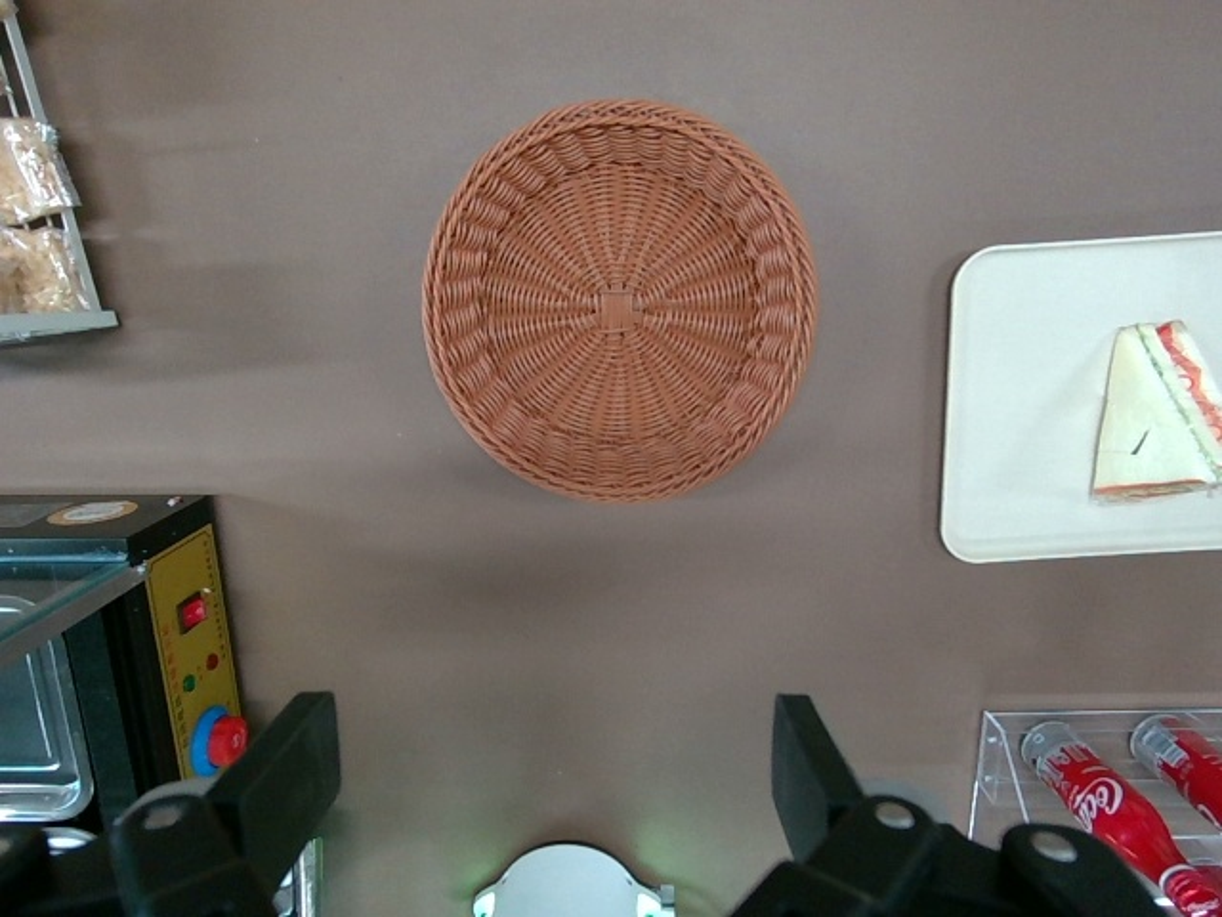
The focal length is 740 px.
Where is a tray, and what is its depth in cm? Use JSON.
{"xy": [1037, 310], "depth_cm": 59.8}
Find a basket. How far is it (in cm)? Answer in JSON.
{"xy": [621, 297], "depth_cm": 59.7}
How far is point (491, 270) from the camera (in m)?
0.589
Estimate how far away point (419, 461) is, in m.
0.639
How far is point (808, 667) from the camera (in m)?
0.680
